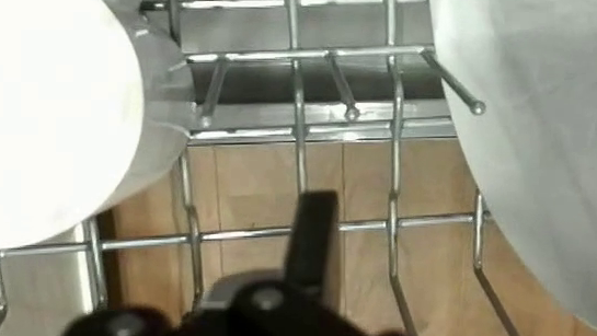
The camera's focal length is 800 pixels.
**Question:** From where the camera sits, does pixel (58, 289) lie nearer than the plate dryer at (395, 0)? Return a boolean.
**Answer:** false

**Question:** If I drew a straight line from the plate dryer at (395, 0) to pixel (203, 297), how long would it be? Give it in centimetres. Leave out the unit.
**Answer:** 15.5

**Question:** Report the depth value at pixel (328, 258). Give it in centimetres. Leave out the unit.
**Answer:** 13.1

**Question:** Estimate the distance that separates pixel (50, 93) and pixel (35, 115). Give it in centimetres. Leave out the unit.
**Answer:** 0.8

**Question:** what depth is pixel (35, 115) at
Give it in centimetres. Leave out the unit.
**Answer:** 23.7

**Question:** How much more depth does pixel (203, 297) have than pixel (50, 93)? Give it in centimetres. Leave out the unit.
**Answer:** 13.0

